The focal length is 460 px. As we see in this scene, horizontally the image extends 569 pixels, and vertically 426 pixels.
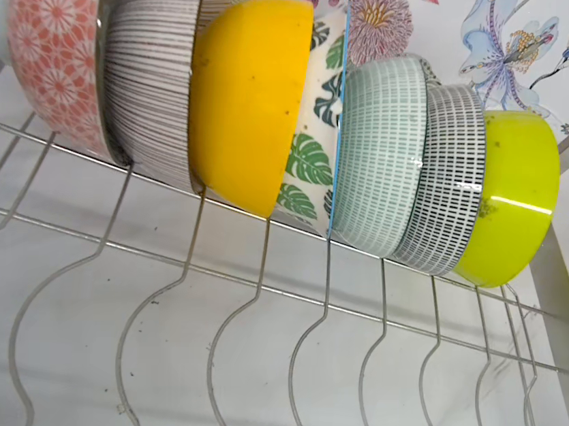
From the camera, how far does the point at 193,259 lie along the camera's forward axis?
277mm

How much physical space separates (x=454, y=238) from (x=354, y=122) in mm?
80

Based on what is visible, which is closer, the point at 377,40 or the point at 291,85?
the point at 291,85

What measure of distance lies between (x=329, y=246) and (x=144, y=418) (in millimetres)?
147

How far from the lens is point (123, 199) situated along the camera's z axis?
281 mm

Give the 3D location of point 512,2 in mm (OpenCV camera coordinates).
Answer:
(238, -206, 451)

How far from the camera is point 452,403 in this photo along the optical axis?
0.286 meters

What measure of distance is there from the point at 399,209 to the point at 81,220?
171mm

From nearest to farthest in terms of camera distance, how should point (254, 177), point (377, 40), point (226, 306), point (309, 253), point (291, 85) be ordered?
point (291, 85) → point (254, 177) → point (226, 306) → point (309, 253) → point (377, 40)

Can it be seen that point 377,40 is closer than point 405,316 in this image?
No

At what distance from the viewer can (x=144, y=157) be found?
233 millimetres

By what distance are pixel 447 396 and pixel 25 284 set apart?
248 millimetres

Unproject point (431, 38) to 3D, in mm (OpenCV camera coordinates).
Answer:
(160, -176, 477)

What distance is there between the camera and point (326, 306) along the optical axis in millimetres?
286

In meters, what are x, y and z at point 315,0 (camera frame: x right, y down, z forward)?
(0.031, -0.187, 0.432)

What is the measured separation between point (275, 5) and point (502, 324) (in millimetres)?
277

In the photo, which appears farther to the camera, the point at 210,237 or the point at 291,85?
the point at 210,237

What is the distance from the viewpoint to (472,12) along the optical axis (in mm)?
458

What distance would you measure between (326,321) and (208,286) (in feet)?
0.245

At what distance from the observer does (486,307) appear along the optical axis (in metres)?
0.345

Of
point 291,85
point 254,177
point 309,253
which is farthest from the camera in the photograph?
point 309,253

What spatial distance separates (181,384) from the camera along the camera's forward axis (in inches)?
9.39

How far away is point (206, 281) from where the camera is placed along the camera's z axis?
0.893 feet
